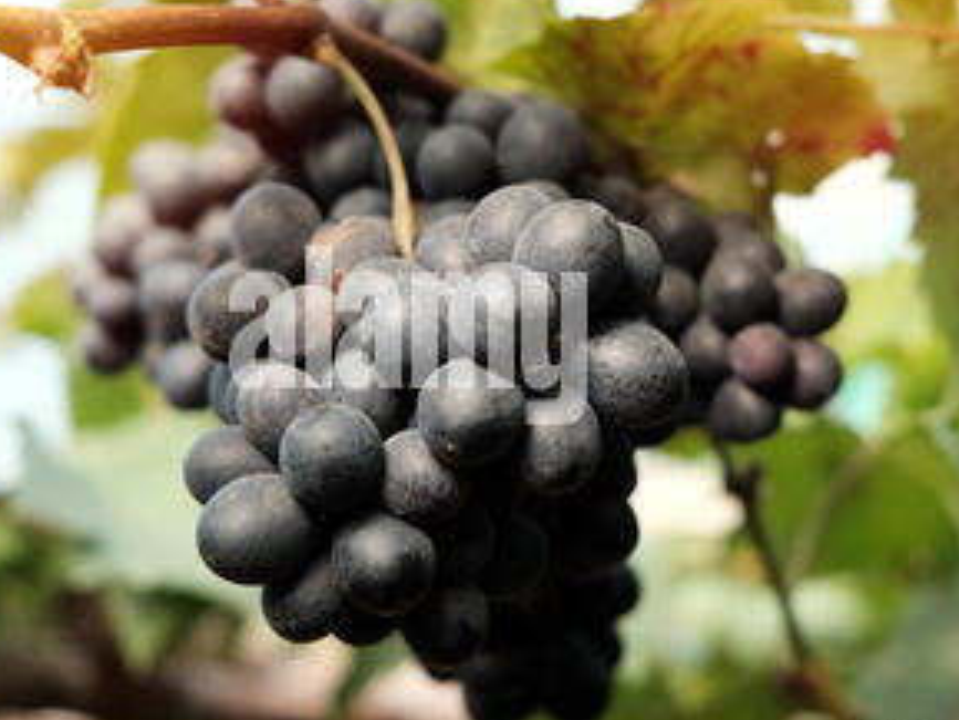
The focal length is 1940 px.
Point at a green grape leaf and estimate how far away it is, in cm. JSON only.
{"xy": [711, 94], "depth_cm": 38.1}
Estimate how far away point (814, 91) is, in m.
0.384
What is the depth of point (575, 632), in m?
0.382
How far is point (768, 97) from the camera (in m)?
0.385
